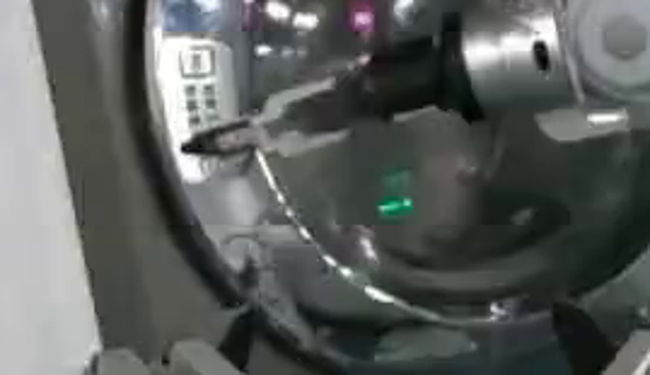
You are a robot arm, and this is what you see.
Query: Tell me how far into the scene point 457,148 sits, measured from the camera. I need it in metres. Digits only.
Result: 0.64
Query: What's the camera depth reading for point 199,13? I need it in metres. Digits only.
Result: 0.58
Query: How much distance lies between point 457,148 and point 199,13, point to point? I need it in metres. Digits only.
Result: 0.23
